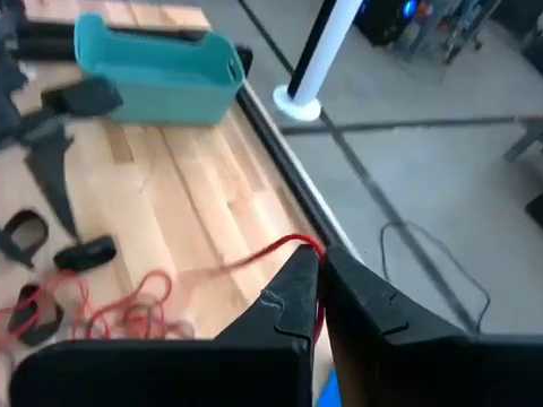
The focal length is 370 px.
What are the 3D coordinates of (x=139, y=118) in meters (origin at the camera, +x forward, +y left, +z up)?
(0.492, 0.173, 0.113)

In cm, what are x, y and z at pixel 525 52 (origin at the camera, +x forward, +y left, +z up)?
(390.8, -283.3, 168.4)

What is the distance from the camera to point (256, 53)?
228.3cm

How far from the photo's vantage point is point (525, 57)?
13.094 feet

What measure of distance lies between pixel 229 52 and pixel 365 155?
158.6 centimetres

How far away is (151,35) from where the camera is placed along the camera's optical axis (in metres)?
0.609

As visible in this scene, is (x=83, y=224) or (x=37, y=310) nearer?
(x=37, y=310)

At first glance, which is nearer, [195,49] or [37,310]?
[37,310]

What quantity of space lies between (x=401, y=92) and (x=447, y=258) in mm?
1390

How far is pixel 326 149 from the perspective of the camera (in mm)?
1934

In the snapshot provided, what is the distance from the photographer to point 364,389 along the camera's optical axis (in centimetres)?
6.8

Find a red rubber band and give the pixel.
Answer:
(296, 237)

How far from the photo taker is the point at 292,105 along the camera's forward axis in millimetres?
2046

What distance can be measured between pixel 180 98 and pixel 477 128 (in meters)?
2.788

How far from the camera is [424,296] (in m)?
1.532

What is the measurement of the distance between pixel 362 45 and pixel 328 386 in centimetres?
299.2

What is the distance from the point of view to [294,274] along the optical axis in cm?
8.3

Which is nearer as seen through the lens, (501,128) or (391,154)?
(391,154)
